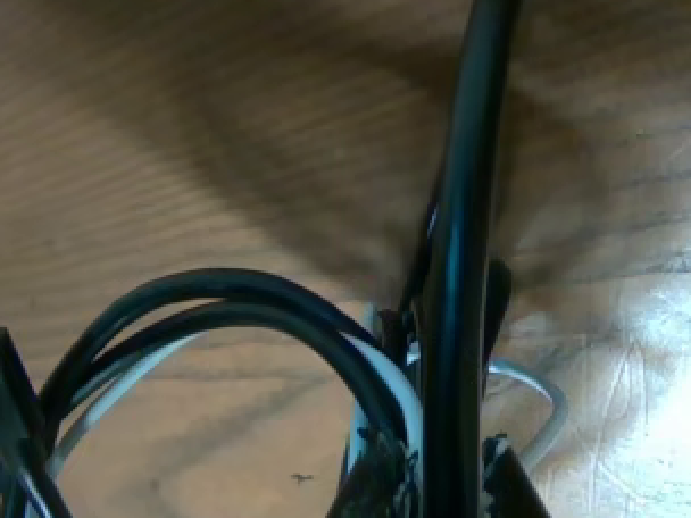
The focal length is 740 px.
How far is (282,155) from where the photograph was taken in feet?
0.61

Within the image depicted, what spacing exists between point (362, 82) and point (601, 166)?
5.7cm

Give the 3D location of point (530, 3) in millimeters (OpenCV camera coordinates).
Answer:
(36, -50, 140)

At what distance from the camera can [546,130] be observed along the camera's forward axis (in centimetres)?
14.7

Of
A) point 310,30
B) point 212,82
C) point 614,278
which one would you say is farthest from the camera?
point 212,82

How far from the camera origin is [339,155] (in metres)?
0.18

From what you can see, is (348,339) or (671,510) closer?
(348,339)

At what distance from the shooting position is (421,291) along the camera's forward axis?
6.96 inches

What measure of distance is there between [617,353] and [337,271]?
7.1cm

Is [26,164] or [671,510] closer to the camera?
[671,510]

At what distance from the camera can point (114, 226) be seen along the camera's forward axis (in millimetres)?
229

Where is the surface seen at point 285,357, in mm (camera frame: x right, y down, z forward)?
(-16, 27, 208)

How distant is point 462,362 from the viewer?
0.09 metres

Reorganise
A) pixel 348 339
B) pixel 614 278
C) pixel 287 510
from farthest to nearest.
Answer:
pixel 287 510 > pixel 614 278 > pixel 348 339

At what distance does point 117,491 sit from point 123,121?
0.459 feet

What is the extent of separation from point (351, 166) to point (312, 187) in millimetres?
13

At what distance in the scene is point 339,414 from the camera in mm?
204

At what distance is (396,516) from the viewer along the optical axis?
0.260 feet

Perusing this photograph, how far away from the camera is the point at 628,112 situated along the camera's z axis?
137 millimetres

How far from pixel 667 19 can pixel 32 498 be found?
5.45 inches

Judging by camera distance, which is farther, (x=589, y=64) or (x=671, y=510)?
(x=671, y=510)

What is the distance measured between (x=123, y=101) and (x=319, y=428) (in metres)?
0.11

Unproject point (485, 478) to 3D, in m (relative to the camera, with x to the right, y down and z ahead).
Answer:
(0.016, 0.025, 0.084)
